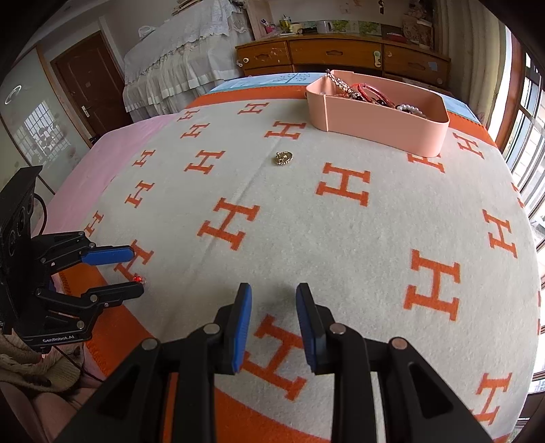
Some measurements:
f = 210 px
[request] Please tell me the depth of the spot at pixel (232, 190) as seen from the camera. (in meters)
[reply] 0.200 metres.
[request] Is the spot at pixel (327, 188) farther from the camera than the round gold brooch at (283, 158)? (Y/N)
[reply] N.
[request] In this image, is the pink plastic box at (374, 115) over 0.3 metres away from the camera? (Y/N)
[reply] N.
